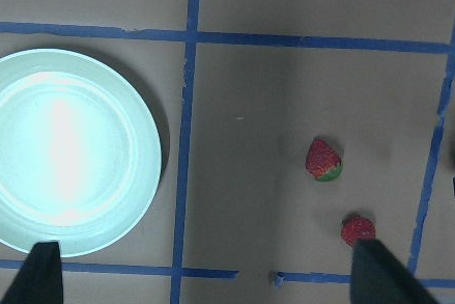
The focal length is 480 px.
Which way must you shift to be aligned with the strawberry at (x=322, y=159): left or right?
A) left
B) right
B
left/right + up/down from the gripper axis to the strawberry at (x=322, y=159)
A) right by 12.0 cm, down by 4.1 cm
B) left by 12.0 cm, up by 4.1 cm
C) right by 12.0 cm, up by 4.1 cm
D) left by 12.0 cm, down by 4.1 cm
A
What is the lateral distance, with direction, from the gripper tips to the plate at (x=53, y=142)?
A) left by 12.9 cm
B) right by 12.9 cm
A
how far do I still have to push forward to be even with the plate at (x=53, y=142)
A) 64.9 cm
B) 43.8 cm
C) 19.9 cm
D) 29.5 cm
D
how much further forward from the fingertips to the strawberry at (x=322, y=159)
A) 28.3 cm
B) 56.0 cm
A
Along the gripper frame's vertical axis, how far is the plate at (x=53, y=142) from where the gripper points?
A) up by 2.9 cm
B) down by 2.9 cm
B
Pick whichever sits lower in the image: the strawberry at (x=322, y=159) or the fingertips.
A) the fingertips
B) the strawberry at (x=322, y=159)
A
